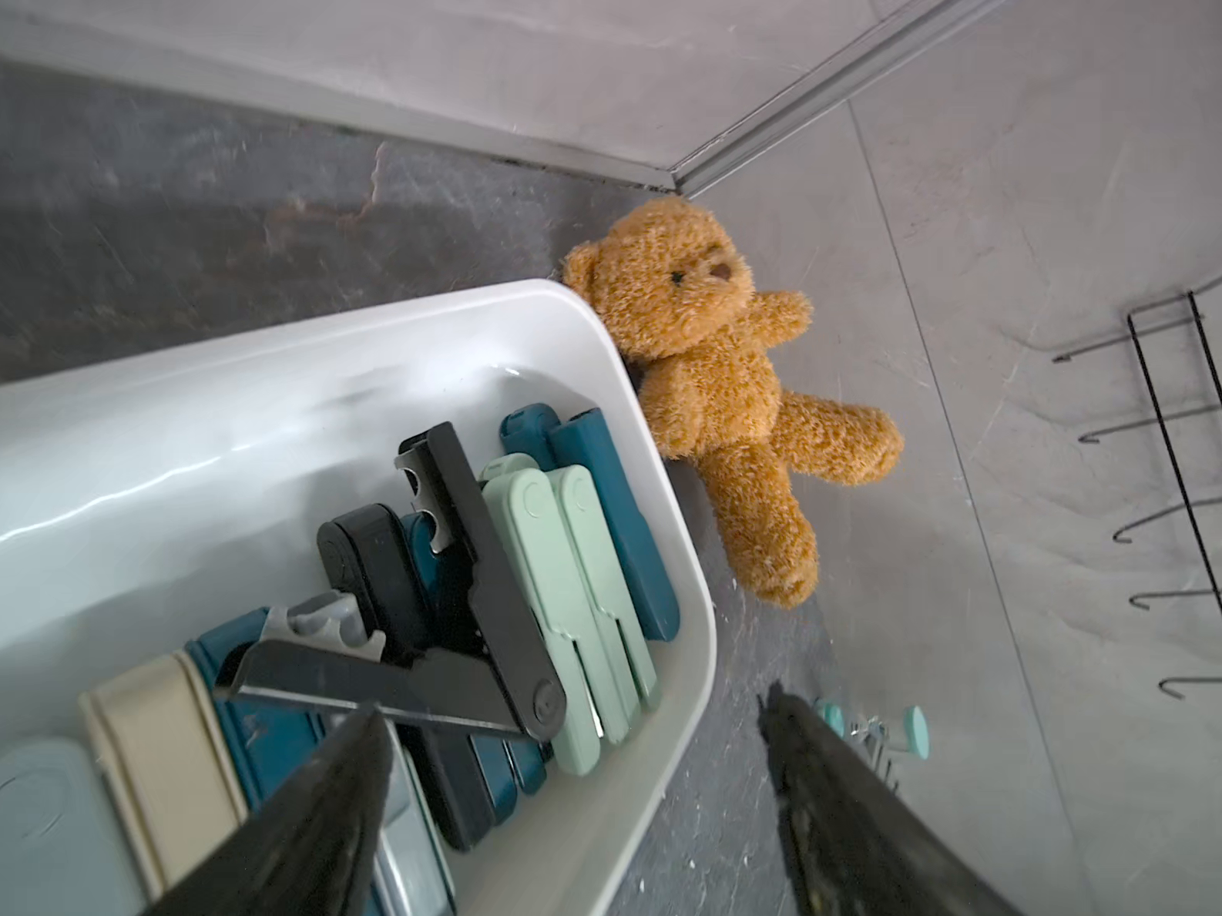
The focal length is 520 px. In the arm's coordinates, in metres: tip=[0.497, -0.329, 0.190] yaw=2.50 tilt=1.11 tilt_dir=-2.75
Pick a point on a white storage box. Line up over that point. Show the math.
White storage box: at (76, 515)
Where the gripper would land: (300, 708)
Offset right in the picture ≈ -0.075 m
Offset up in the picture ≈ 0.057 m
Picture right, in the arm's axes = (cos(yaw), sin(yaw)) = (cos(2.50), sin(2.50)) = (-0.801, 0.598)
Picture up, in the arm's axes = (-sin(yaw), cos(yaw)) = (-0.598, -0.801)
Move = offset right × picture right + offset up × picture up = -0.075 × (-0.801, 0.598) + 0.057 × (-0.598, -0.801) = (0.026, -0.091) m
Goal = tip + move = (0.497, -0.329) + (0.026, -0.091) = (0.523, -0.420) m
Distance to move = √(0.026² + (-0.091)²) = 0.095 m
Lined up before moving (within 0.02 m)? 0.095 ≥ 0.02, so no
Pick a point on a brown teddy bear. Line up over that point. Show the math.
Brown teddy bear: at (662, 277)
Where the gripper would land: (300, 708)
Offset right in the picture ≈ 0.181 m
Offset up in the picture ≈ 0.261 m
Picture right, in the arm's axes = (cos(yaw), sin(yaw)) = (cos(2.50), sin(2.50)) = (-0.801, 0.598)
Picture up, in the arm's axes = (-sin(yaw), cos(yaw)) = (-0.598, -0.801)
Move = offset right × picture right + offset up × picture up = 0.181 × (-0.801, 0.598) + 0.261 × (-0.598, -0.801) = (-0.301, -0.101) m
Goal = tip + move = (0.497, -0.329) + (-0.301, -0.101) = (0.196, -0.430) m
Distance to move = √((-0.301)² + (-0.101)²) = 0.317 m
Lined up before moving (within 0.02 m)? 0.317 ≥ 0.02, so no
